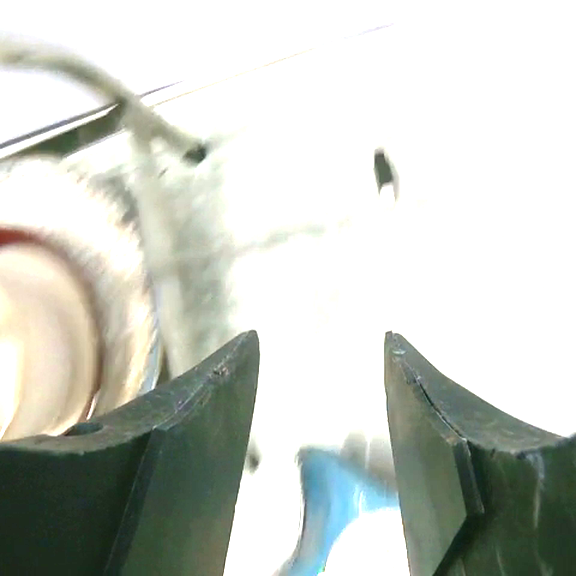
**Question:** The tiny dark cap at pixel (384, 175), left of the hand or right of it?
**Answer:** Right.

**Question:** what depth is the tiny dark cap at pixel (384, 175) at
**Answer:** Around 14.1 in.

